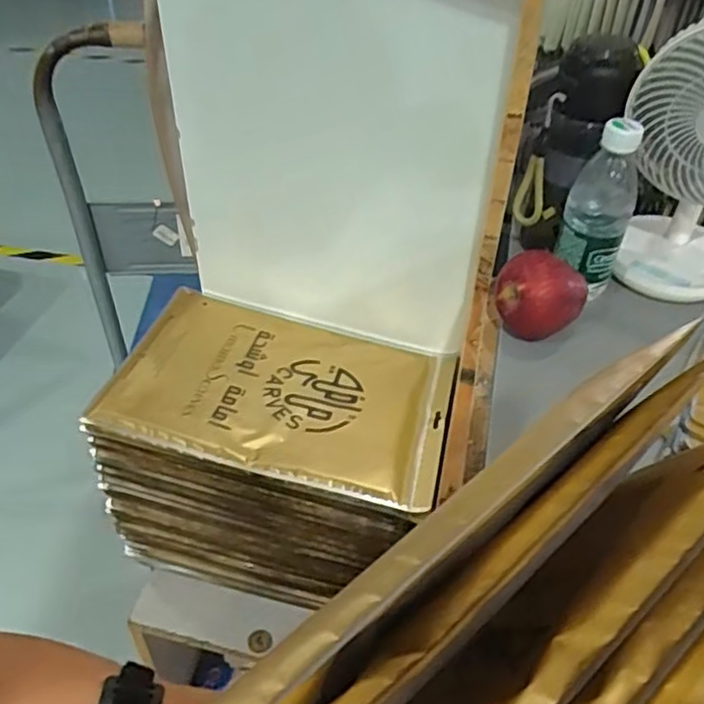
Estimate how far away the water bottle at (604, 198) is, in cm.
62.1
